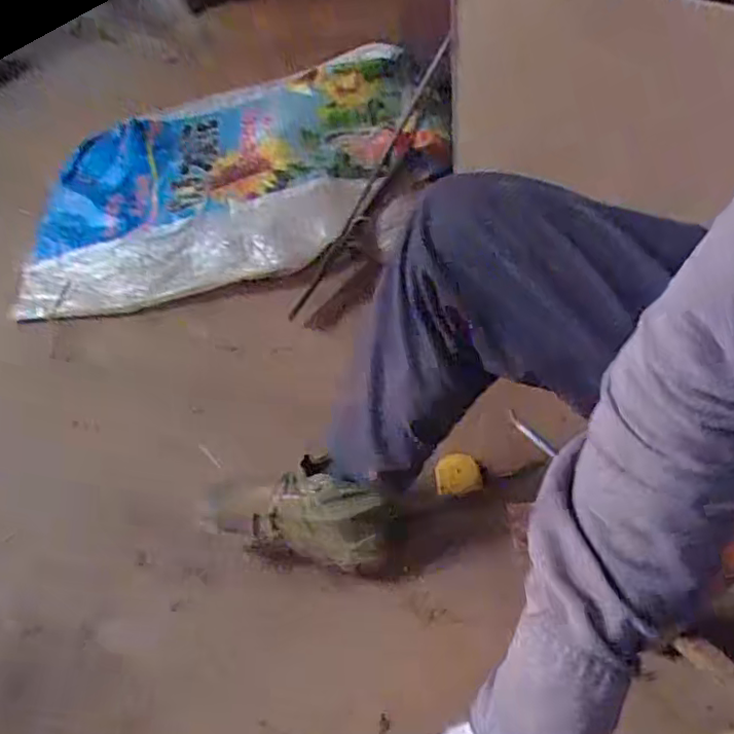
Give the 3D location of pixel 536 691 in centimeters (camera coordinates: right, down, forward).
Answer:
(8.1, 15.6, 30.1)

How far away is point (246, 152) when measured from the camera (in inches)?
51.53

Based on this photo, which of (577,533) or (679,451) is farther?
(577,533)

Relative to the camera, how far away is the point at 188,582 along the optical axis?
2.717ft

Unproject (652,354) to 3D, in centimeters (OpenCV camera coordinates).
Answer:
(13.7, -0.6, 30.1)

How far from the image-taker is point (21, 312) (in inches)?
44.81

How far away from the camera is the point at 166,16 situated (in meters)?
1.615

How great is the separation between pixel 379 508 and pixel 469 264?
0.358m

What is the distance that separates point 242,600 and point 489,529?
33.5cm

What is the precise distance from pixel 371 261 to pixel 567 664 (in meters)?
0.835

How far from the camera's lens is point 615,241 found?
1.484 feet

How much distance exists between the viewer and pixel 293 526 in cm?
76.1

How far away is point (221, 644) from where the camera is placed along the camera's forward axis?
805 millimetres

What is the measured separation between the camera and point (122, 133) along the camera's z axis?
1342 mm

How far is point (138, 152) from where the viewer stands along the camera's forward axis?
127.4cm

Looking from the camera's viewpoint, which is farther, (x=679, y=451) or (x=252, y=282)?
(x=252, y=282)

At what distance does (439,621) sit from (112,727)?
0.406m

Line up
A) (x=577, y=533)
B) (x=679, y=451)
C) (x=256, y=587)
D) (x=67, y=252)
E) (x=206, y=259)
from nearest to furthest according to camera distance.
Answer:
(x=679, y=451) → (x=577, y=533) → (x=256, y=587) → (x=206, y=259) → (x=67, y=252)

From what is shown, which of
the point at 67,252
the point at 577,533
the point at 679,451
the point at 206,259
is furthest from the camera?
the point at 67,252

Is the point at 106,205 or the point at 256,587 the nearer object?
the point at 256,587

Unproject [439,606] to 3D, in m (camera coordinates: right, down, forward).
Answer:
(0.087, 0.285, 0.749)

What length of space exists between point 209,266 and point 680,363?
903 millimetres

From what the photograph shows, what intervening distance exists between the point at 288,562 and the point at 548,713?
1.750 feet
